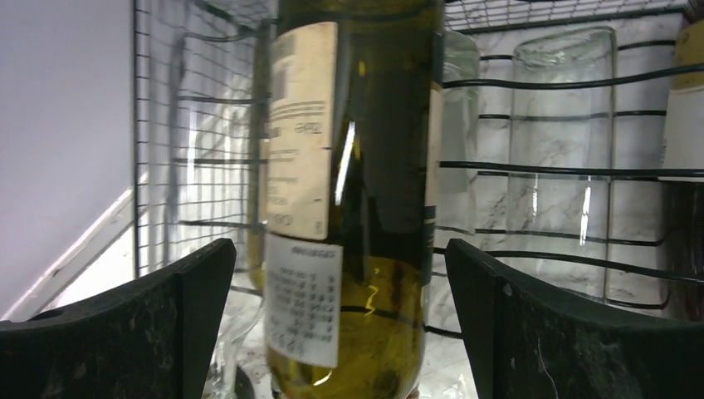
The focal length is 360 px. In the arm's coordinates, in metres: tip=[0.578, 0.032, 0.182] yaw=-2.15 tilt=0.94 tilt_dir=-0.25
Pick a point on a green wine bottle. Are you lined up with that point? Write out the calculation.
Green wine bottle: pixel (358, 207)
Where the gripper would land, going straight down: (341, 247)
Offset right in the image ~ 0.015 m
Offset up in the image ~ 0.017 m
Image right, in the arm's axes = (cos(yaw), sin(yaw)) = (cos(-2.15), sin(-2.15)) = (-0.547, -0.837)
Image up, in the arm's axes = (-sin(yaw), cos(yaw)) = (0.837, -0.547)
Move = offset right * image right + offset up * image up = 0.015 * (-0.547, -0.837) + 0.017 * (0.837, -0.547) = (0.006, -0.022) m
New position = tip + move = (0.578, 0.032) + (0.006, -0.022) = (0.584, 0.010) m
Distance to move = sqrt(0.006**2 + (-0.022)**2) = 0.023 m
Lined up (within 0.02 m)? 0.023 >= 0.02, so no
